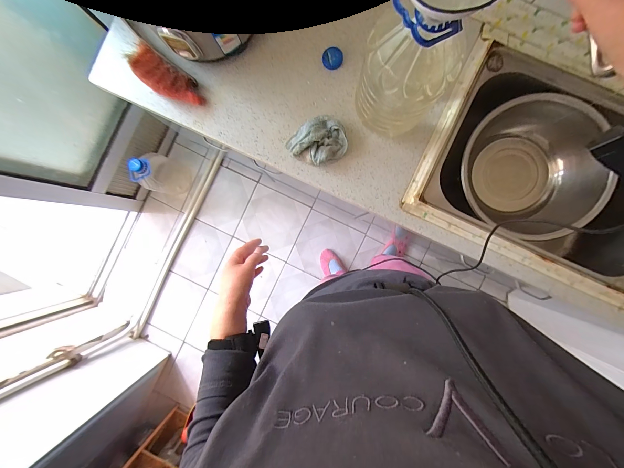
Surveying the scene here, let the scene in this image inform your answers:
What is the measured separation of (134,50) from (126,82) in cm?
7.8

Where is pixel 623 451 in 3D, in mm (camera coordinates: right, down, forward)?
(179, 125, 156)

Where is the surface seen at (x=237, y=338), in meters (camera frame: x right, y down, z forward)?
(-0.118, 0.165, 0.429)

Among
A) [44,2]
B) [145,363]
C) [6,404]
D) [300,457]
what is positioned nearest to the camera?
[300,457]

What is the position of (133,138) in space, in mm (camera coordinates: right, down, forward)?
(-731, -391, 1115)

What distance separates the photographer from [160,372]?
1.336 meters

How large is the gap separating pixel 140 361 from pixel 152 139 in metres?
1.007

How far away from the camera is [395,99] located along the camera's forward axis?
0.493 meters

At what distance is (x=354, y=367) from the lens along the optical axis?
9.47 inches

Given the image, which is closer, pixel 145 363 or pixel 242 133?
pixel 242 133

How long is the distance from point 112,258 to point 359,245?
126.9 centimetres

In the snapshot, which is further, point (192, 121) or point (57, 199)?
point (57, 199)

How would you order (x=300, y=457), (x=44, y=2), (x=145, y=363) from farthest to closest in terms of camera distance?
(x=145, y=363), (x=44, y=2), (x=300, y=457)

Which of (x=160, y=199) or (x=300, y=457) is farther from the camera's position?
(x=160, y=199)

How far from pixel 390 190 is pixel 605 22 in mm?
448

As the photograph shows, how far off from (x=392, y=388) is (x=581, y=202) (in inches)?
32.00

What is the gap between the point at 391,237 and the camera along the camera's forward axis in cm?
128.5

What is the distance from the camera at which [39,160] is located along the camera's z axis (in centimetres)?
83.7

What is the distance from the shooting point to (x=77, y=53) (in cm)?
82.1

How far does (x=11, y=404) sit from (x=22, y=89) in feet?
3.015

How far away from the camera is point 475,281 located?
1279 millimetres

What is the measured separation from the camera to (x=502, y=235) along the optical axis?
0.645 m

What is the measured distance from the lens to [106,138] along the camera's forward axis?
1014 mm
